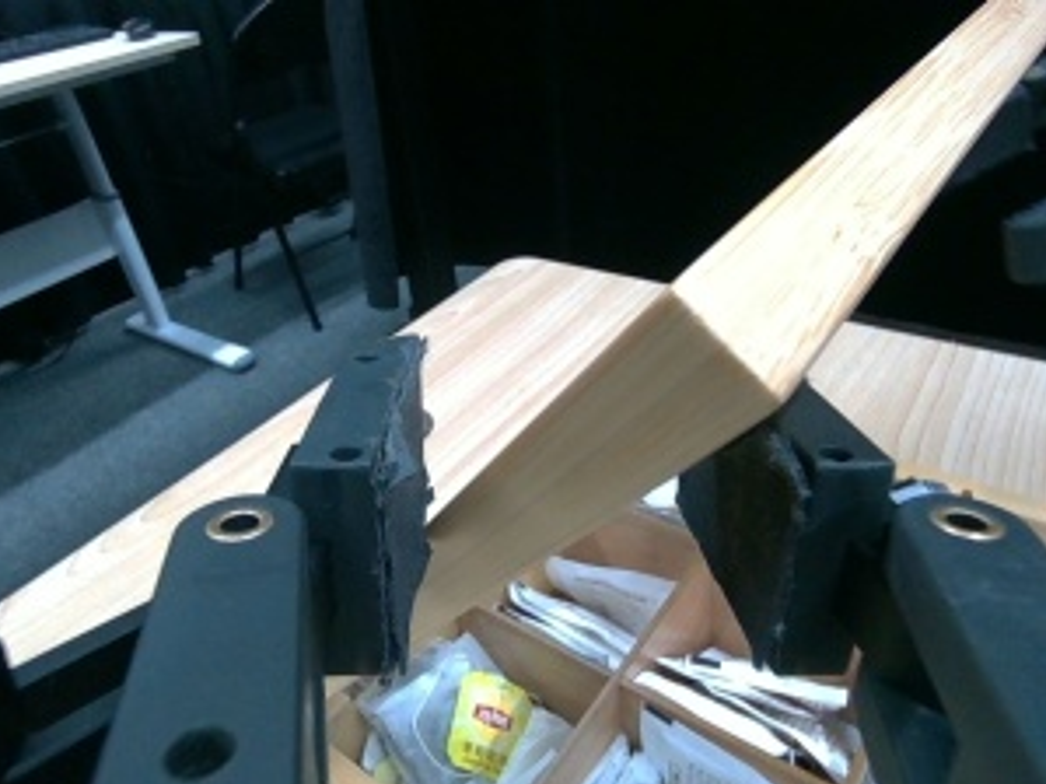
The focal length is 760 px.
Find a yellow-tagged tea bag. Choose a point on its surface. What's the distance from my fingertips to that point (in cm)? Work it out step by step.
Where the fingertips would meet: at (571, 433), depth ≈ 11.2 cm
Yellow-tagged tea bag: at (491, 712), depth ≈ 25.5 cm
Ahead = object depth - fingertip depth = 25.5 - 11.2 = 14.3 cm
Right of the fingertips ≈ -1.4 cm
Down from the fingertips ≈ 9.6 cm
Total distance = √(ahead² + right² + down²) = √(14.3² + (-1.4)² + 9.6²) = 17.3 cm
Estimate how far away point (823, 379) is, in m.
0.479
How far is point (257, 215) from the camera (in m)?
2.406
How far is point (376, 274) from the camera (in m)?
1.610
